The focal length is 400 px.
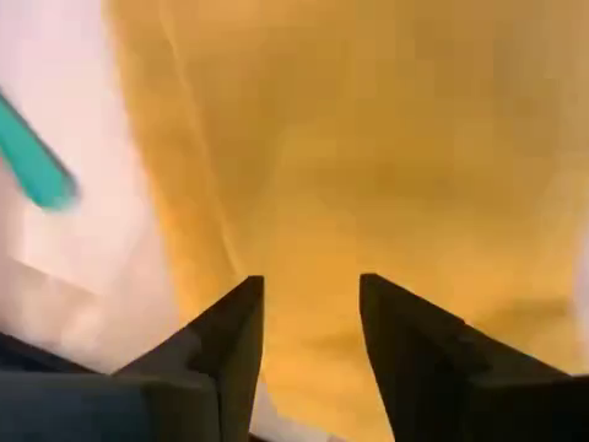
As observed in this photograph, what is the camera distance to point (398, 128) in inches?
5.23

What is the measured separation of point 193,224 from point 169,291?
3.8 cm

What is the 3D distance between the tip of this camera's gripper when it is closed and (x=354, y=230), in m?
0.049

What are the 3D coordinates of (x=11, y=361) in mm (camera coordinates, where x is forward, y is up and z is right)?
(204, -75, -151)

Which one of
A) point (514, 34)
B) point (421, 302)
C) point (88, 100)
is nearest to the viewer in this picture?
point (421, 302)

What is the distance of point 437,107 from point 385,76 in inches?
0.76

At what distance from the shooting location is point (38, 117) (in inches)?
5.69

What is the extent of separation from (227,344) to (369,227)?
9.6 cm

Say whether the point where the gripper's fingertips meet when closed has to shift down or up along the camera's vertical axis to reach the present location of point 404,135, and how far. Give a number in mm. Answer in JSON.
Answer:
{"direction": "up", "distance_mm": 49}

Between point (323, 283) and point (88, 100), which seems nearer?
point (88, 100)

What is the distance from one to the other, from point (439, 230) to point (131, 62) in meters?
0.122

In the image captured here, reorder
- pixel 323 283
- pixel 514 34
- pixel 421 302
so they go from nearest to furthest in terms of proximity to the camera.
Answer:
pixel 421 302
pixel 514 34
pixel 323 283

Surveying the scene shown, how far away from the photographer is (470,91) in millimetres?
123

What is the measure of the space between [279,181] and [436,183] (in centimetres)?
5.6

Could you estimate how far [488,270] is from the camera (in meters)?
0.151

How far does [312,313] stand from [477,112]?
0.100 m

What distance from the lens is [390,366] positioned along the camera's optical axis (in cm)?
8.7

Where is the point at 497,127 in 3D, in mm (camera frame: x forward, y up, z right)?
(127, 30, 64)

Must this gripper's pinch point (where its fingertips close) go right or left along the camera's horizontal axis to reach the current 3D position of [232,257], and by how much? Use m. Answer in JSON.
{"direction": "left", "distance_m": 0.033}

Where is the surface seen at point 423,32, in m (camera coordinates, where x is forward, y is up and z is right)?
(0.116, 0.054, 0.037)

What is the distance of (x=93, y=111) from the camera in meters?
0.141

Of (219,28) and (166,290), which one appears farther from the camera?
(166,290)

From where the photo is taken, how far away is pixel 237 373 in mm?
69

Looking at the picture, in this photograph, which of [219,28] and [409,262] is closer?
[219,28]

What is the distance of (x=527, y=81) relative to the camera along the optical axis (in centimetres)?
11.8

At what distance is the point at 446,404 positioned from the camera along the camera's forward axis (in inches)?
2.57

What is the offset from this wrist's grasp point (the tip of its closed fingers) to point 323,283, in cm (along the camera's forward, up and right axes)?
(5.5, -0.5, 0.6)
